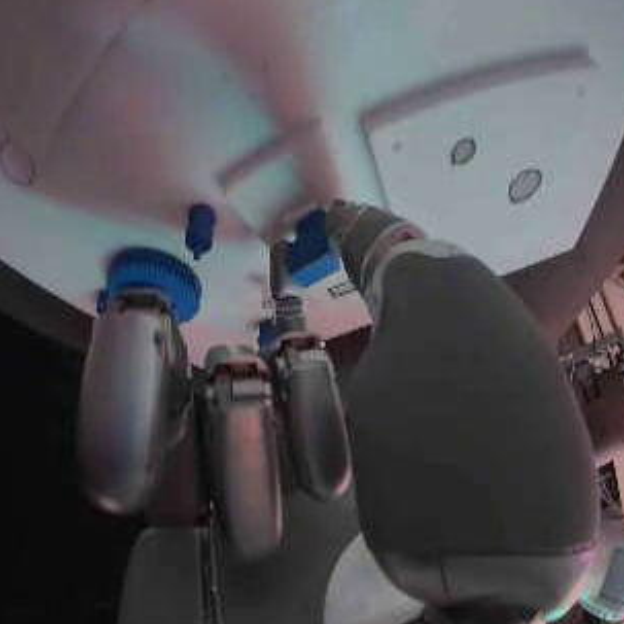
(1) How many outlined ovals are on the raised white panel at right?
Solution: Two.
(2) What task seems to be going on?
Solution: A robotic hand seems to be handling small blue parts on a pale surface.
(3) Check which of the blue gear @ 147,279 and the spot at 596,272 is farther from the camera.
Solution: spot at 596,272
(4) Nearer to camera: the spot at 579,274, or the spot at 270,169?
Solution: spot at 270,169
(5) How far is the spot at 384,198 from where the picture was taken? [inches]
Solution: 5.3
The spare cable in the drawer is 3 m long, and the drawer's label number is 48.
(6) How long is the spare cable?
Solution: 3 m.
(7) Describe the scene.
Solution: A grey robotic hand with metallic fingers reaches toward a pale surface with raised panels. Several blue parts are near the fingers, including a round one with a ridged edge. The area at the lower left is very dark, and some clutter shows at the right edge.
